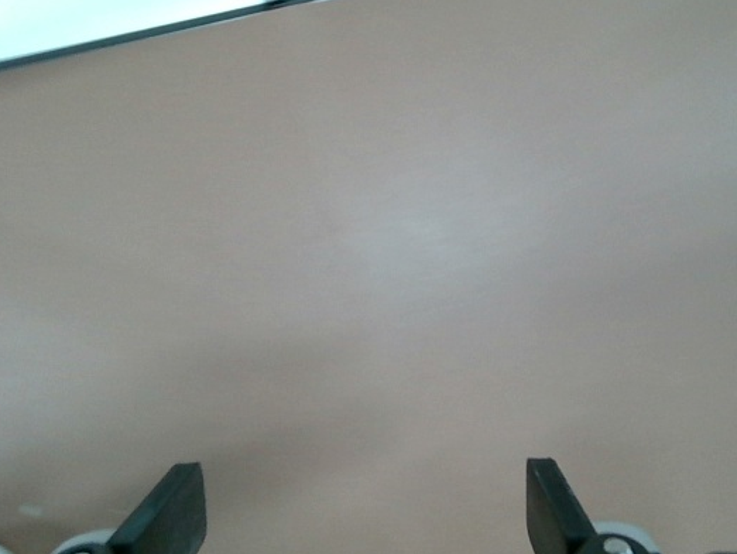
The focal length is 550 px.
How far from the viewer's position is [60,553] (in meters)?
0.109

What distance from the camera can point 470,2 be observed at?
1.691 ft

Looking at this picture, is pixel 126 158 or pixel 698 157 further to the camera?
pixel 698 157

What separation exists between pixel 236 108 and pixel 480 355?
318 millimetres

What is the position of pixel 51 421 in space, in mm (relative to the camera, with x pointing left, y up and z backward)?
(268, -123, -478)

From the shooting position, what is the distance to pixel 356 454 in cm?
49.9

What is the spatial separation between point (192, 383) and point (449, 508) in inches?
10.22

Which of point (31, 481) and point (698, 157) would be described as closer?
point (31, 481)

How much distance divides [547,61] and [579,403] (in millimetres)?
335

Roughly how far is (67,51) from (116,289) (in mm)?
211

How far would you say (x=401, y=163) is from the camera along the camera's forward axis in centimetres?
50.8

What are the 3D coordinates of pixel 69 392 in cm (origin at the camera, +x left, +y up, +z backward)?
(25.4, -9.8, -48.0)

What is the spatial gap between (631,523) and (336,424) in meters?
0.306

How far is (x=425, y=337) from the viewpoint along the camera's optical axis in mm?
507

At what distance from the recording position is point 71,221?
48.4 centimetres

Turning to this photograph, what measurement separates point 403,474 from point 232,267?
0.243 metres

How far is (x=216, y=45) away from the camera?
1.625 ft

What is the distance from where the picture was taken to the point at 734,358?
1.744 feet

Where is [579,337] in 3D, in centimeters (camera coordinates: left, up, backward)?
(-20.5, -5.8, -51.9)

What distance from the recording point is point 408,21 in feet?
1.674
